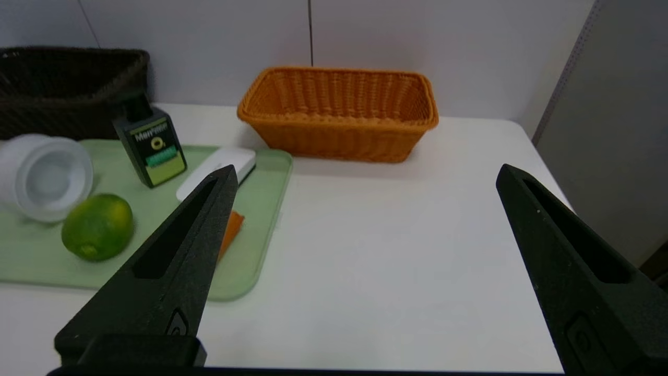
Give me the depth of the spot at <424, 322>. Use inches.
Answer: Around 13.3 in
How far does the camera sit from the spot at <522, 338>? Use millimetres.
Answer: Around 327 mm
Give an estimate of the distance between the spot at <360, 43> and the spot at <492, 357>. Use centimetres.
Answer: Around 50.0 cm
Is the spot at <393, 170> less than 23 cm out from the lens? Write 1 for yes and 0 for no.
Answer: 0
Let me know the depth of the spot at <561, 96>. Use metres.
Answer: Around 0.715 m
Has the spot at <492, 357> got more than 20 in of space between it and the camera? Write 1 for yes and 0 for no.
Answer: 0
